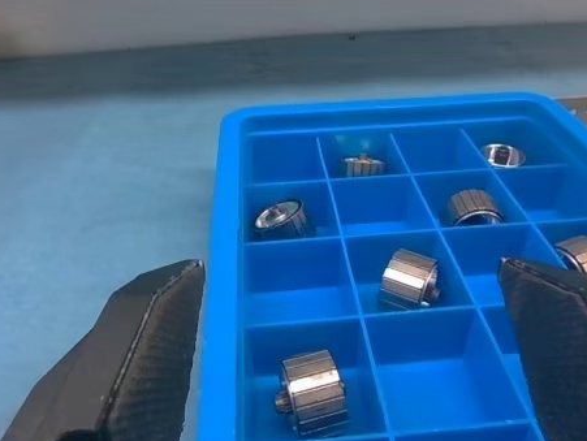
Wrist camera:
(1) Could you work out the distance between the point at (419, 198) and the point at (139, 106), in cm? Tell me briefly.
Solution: The Euclidean distance from the point at (419, 198) to the point at (139, 106) measures 32.3 cm.
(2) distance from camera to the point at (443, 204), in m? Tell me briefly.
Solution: The range from the camera to the point at (443, 204) is 0.323 m.
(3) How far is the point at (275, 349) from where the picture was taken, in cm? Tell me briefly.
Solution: The distance from the camera to the point at (275, 349) is 22.8 cm.
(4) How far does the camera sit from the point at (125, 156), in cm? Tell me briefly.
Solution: Measured from the camera, the point at (125, 156) is 42.6 cm away.
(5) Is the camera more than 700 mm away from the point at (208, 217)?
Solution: No
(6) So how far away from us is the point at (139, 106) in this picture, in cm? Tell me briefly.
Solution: Seen from the camera, the point at (139, 106) lies at a depth of 50.9 cm.
